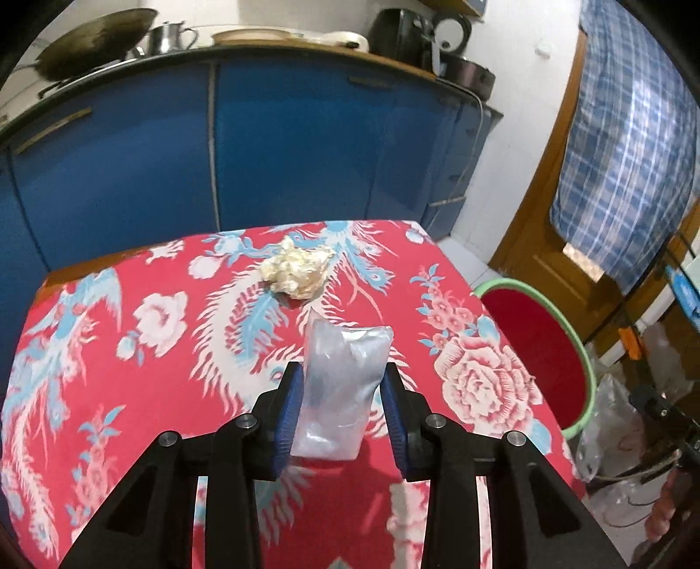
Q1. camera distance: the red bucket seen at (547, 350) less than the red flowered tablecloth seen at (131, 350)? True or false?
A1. false

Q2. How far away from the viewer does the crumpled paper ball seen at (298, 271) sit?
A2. 215 mm

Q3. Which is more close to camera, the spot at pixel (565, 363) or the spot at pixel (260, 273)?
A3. the spot at pixel (260, 273)

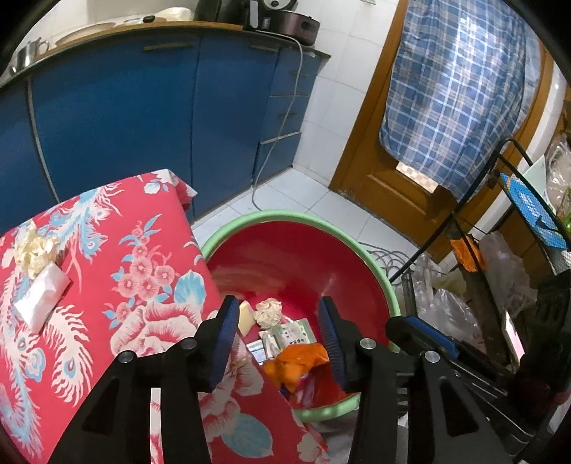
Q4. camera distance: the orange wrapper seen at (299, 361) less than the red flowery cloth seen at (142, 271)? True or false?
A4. false

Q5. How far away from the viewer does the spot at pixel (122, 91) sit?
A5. 323 mm

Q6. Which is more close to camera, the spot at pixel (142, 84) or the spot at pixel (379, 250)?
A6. the spot at pixel (142, 84)

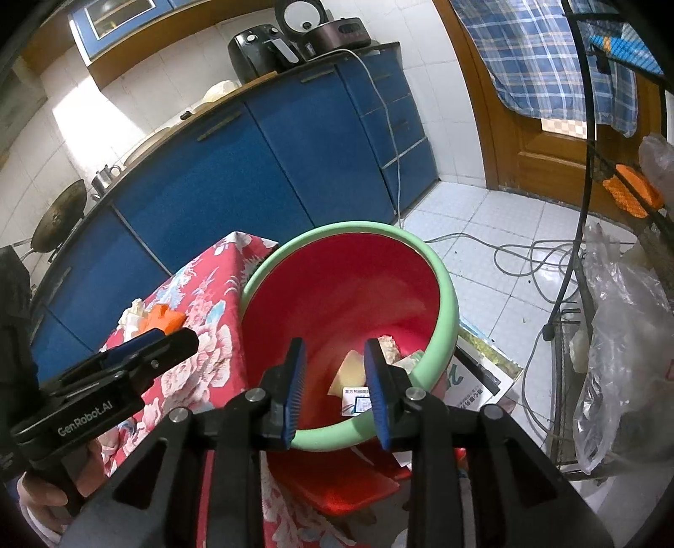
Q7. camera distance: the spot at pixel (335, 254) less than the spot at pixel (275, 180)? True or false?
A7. true

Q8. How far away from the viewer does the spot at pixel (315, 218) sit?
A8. 887 mm

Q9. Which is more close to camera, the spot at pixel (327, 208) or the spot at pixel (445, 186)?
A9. the spot at pixel (327, 208)

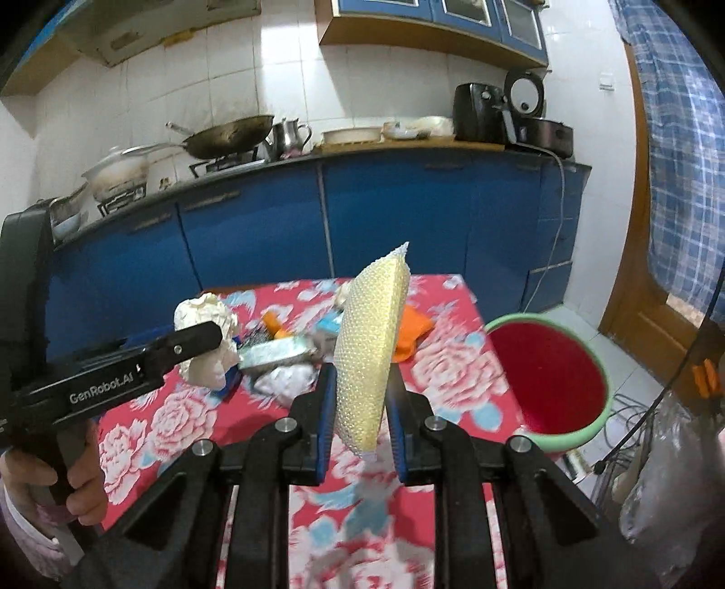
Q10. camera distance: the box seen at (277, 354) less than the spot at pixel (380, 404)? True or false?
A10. false

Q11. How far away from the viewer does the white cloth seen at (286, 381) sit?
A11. 268 mm

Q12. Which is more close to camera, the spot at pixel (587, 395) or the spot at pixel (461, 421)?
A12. the spot at pixel (461, 421)

